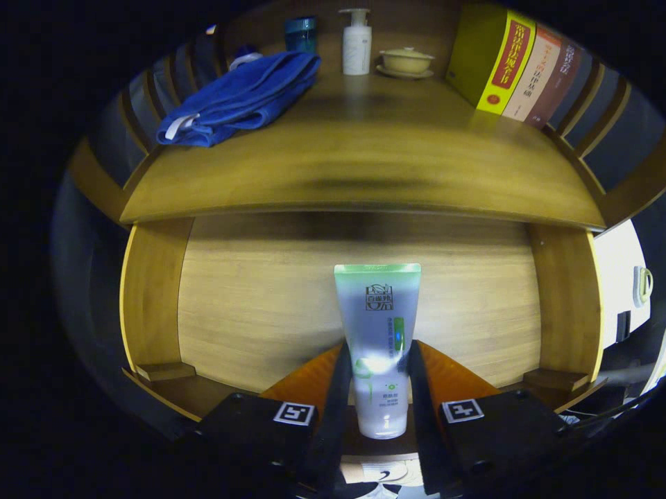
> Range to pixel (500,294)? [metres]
approx. 0.178 m
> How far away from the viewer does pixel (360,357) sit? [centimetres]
approx. 11.2 cm
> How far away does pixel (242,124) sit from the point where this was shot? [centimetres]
approx. 17.7 cm
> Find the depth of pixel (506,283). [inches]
approx. 7.1 in
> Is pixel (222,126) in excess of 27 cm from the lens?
no
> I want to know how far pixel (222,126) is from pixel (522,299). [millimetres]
approx. 373 mm
